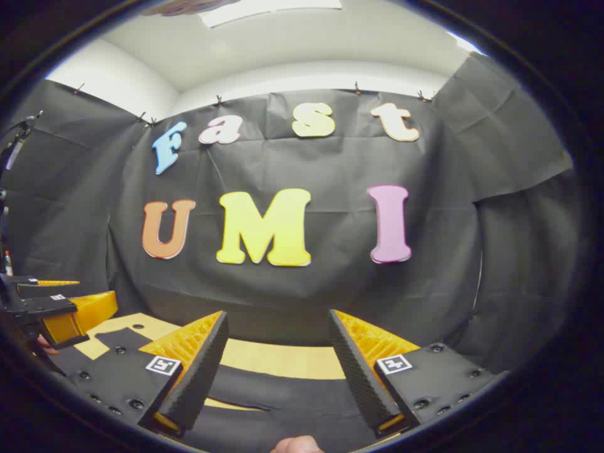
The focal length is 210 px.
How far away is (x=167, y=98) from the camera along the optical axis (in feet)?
3.67

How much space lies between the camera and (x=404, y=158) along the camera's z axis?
766 millimetres

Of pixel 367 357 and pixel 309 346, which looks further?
pixel 309 346

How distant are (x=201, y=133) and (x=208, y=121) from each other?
0.10 meters

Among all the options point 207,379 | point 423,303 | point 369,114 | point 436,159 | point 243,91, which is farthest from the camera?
point 243,91

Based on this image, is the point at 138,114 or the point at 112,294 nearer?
the point at 112,294

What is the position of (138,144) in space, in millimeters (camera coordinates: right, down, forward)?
(-1066, -655, 904)

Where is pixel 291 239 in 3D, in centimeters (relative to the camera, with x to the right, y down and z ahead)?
(-3.7, 5.3, 72.8)

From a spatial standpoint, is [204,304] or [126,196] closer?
[204,304]

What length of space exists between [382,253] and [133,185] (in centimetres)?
133.5

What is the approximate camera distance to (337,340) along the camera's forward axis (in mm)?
110

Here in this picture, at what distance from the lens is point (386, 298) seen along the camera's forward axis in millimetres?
670

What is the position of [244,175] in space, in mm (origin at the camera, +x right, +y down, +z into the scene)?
(-242, -253, 812)

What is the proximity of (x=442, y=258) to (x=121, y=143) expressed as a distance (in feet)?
6.31

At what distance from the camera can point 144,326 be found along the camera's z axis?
0.55 m

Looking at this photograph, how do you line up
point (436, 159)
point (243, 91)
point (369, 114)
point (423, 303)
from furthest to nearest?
1. point (243, 91)
2. point (369, 114)
3. point (436, 159)
4. point (423, 303)

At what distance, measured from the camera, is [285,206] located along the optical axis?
2.485ft

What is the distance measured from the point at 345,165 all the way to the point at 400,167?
0.25 m

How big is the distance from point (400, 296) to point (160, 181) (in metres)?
1.27

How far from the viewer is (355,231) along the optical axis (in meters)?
0.72

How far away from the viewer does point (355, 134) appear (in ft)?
2.75

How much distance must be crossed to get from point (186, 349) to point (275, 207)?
2.314 ft

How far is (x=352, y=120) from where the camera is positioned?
85.7 cm
